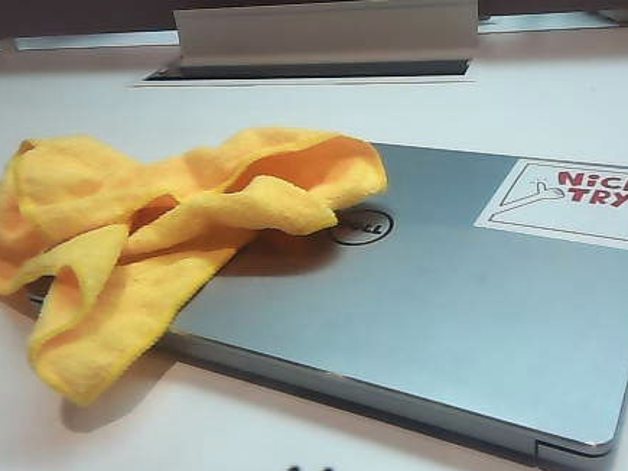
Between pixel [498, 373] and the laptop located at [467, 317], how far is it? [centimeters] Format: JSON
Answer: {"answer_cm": 4.0}
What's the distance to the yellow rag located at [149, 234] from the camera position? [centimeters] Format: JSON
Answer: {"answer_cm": 37.6}
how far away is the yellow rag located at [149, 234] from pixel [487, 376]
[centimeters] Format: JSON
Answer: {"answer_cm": 20.4}
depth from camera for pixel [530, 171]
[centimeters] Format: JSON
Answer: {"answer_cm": 41.6}
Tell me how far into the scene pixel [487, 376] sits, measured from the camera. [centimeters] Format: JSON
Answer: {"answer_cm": 27.0}
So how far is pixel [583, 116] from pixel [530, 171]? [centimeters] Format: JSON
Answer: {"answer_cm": 14.2}
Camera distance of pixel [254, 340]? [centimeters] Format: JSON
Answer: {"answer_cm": 31.6}
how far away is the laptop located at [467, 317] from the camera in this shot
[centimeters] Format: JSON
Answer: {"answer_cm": 30.5}
